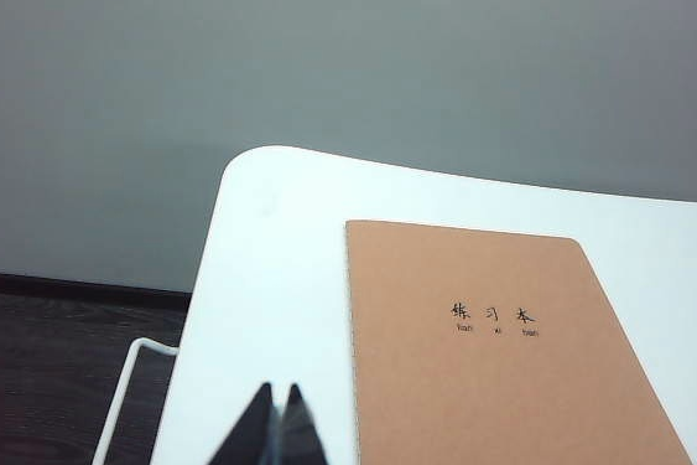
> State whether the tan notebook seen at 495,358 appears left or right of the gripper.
The answer is right.
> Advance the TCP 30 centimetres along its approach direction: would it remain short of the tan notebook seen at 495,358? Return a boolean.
false
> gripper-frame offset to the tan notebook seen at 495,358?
You'd move 10.6 centimetres to the right, 17.9 centimetres down and 18.1 centimetres forward.
